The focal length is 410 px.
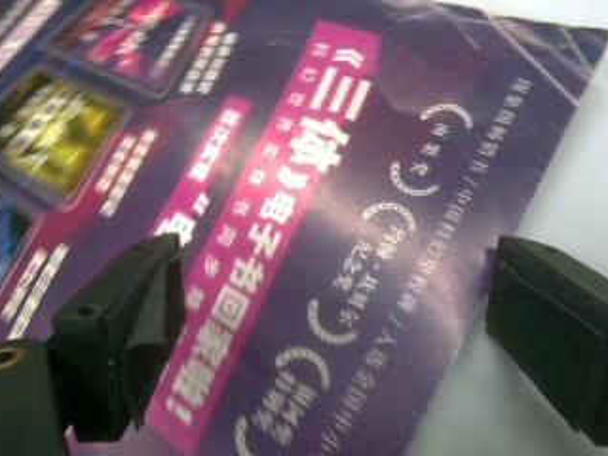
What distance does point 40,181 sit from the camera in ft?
0.459

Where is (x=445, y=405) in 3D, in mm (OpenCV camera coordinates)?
(34, 42, 98)

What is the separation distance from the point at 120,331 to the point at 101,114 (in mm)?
111

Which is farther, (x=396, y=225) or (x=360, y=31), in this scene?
(x=360, y=31)

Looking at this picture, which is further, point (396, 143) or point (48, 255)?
point (48, 255)

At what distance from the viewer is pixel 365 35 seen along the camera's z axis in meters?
0.115

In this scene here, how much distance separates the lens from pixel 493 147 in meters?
0.096

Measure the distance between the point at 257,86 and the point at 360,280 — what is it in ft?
0.210

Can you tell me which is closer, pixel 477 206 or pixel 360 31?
pixel 477 206

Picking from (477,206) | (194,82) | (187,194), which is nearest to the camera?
(477,206)

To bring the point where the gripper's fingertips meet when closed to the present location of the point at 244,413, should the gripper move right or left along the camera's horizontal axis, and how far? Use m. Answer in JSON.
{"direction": "left", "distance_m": 0.021}

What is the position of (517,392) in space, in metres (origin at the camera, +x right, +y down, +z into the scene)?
(0.050, 0.038, 0.097)

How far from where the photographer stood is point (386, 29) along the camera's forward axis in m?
0.114

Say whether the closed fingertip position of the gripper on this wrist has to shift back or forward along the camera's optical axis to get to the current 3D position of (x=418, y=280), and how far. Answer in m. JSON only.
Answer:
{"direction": "back", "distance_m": 0.024}

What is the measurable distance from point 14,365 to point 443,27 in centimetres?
11.8

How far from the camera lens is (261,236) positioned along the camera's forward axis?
9.7 centimetres

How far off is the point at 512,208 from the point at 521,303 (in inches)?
0.94

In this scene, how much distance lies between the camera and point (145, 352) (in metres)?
0.063

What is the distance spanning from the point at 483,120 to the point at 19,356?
0.101 m

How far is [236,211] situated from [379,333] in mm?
43

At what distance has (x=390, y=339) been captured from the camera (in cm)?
8.5

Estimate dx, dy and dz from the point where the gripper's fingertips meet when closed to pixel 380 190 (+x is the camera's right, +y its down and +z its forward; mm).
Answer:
(11, -15, -16)

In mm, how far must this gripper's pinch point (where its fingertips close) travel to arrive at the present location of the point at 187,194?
42

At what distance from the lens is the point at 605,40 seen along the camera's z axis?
4.63 inches

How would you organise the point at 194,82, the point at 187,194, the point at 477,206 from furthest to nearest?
the point at 194,82 > the point at 187,194 > the point at 477,206

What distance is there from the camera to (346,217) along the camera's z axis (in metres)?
0.095

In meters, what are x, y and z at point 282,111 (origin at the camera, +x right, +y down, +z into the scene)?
(-0.006, -0.031, 0.108)
